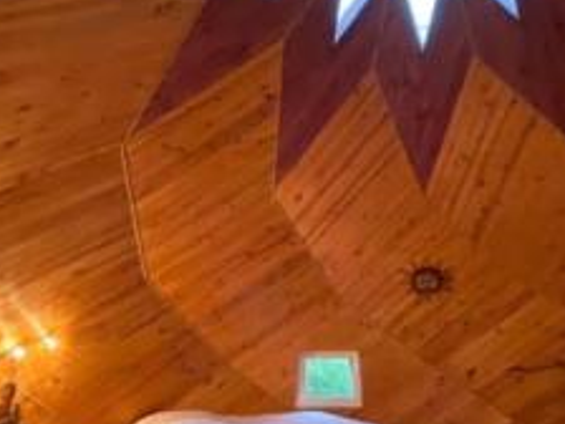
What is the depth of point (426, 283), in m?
4.480
